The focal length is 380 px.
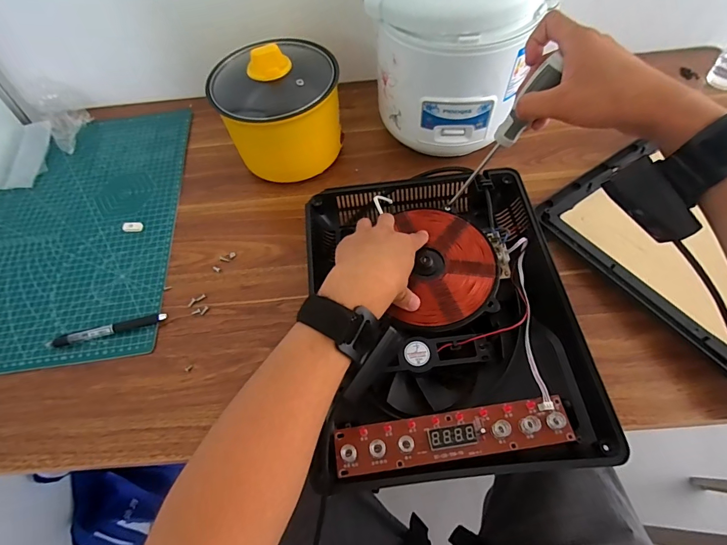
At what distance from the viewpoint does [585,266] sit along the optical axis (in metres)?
0.461

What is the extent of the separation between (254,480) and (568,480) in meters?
0.455

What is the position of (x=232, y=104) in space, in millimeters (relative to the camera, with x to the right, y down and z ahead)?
(-192, -246, 560)

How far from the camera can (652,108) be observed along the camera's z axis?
287 mm

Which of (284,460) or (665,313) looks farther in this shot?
(665,313)

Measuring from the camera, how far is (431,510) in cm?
97.0

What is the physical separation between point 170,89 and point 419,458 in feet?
2.388

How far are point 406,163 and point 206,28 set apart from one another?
0.434 metres

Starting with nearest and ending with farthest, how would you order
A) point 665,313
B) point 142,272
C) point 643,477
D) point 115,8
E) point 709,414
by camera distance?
point 709,414
point 665,313
point 142,272
point 115,8
point 643,477

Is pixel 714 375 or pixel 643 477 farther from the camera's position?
pixel 643 477

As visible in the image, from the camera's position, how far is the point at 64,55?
0.649m

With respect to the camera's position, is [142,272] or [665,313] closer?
[665,313]

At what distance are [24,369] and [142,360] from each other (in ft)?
0.457

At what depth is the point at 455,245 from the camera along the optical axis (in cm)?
44.6

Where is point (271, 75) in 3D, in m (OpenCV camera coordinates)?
(-0.116, -0.247, 0.481)

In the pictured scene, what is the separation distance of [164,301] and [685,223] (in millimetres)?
544

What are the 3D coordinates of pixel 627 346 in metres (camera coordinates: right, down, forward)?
(0.289, 0.081, 0.420)

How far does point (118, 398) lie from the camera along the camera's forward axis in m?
0.428

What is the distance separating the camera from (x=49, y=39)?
2.059 ft

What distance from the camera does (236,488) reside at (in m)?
0.213

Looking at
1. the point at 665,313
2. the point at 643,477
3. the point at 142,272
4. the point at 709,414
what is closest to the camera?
the point at 709,414

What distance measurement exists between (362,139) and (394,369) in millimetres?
384

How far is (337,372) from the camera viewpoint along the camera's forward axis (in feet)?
0.860
